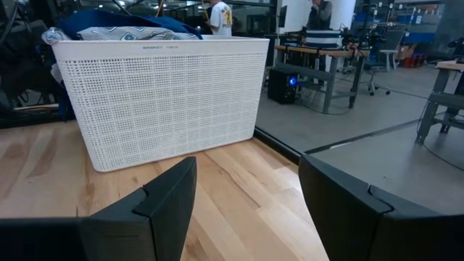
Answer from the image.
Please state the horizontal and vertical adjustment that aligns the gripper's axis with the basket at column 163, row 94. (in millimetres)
125 left and 27 down
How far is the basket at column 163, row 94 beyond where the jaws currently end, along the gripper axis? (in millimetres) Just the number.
295
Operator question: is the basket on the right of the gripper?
Nope
